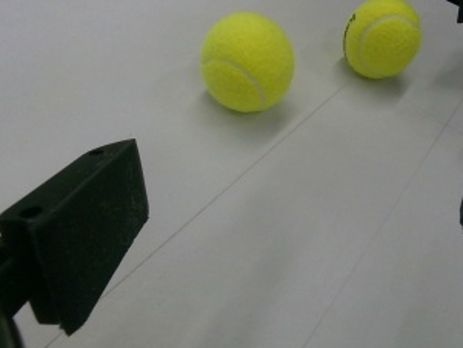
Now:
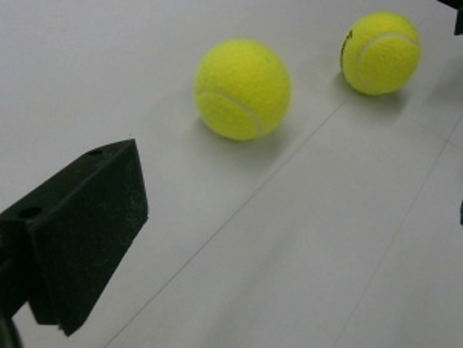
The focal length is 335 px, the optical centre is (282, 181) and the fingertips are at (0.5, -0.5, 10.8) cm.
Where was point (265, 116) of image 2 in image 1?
[268, 85]
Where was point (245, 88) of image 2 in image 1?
[250, 56]
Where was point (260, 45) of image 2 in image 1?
[267, 18]
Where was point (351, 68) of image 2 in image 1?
[353, 50]
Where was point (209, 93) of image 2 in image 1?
[216, 60]
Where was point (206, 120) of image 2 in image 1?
[212, 91]
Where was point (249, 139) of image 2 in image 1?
[253, 111]
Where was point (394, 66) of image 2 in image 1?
[395, 48]
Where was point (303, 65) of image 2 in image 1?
[308, 49]
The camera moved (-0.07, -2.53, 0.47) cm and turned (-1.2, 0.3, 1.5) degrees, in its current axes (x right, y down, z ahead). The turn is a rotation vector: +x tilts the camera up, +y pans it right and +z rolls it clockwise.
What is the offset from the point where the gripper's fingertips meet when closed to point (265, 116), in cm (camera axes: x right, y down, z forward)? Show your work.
Same point in image 1: (268, 85)
Lens distortion: small
Corrected for the turn = (268, 85) rotated by (1.2, -0.3, -1.5) degrees = (264, 78)
Parallax in y = 78 − 116 = -38 px
Pixels from centre = 78 − 181 = -103 px
Depth = (focal length × move down − pixels from centre × move ahead) ÷ parallax = (335 × (-2.53) − (-103) × 0.47) ÷ (-38) = (-847.55 − (-48.41)) ÷ (-38) = -799.14 ÷ (-38) = 21.0 cm
Right of the camera = (x − centre x) × depth ÷ focal length = (265 − 282) × 21.0 ÷ 335 = -1.1 cm
Down from the camera = (y − centre y) × depth ÷ focal length = (116 − 181) × 21.0 ÷ 335 = -4.1 cm
Offset = (right, down, depth) − fingertips = (-1.1, -4.1, 21.0) − (0.5, -0.5, 10.8) = (-1.6, -3.6, 10.2) cm
Between the fingers? no
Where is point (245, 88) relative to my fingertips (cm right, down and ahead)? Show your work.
Same point in image 1: (250, 56)
Lens distortion: small
Corrected for the turn = (250, 56) rotated by (1.2, -0.3, -1.5) degrees = (245, 49)
Parallax in y = 49 − 88 = -39 px
Pixels from centre = 49 − 181 = -132 px
Depth = (focal length × move down − pixels from centre × move ahead) ÷ parallax = (335 × (-2.53) − (-132) × 0.47) ÷ (-39) = (-847.55 − (-62.04)) ÷ (-39) = -785.51 ÷ (-39) = 20.1 cm
Right of the camera = (x − centre x) × depth ÷ focal length = (245 − 282) × 20.1 ÷ 335 = -2.2 cm
Down from the camera = (y − centre y) × depth ÷ focal length = (88 − 181) × 20.1 ÷ 335 = -5.6 cm
Offset = (right, down, depth) − fingertips = (-2.2, -5.6, 20.1) − (0.5, -0.5, 10.8) = (-2.7, -5.1, 9.3) cm
Between the fingers? no
